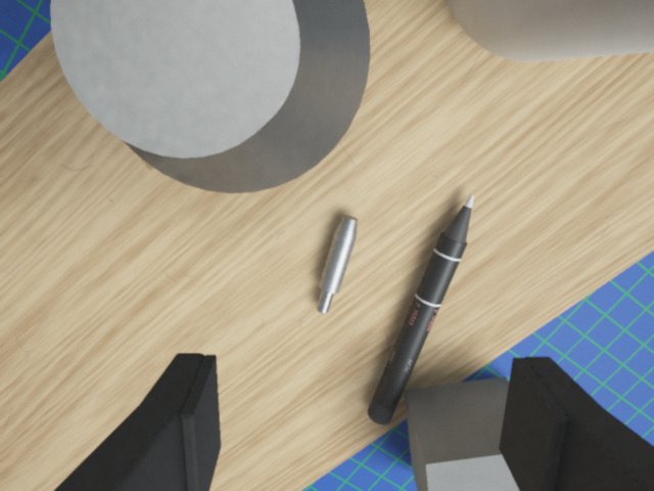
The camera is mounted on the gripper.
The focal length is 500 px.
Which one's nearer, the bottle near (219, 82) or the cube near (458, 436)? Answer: The bottle.
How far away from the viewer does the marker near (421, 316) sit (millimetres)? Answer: 202 mm.
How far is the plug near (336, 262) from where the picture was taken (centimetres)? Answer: 19.6 cm.
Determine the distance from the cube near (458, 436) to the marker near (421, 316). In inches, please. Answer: 1.9 in.
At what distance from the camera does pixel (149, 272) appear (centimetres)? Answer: 20.5 cm.
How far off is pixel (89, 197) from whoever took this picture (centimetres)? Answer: 19.4 cm.
